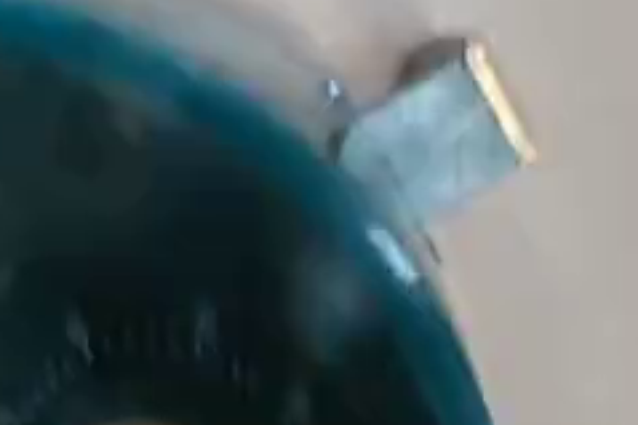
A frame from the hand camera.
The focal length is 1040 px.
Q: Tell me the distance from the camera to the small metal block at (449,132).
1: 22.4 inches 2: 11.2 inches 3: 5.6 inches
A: 2
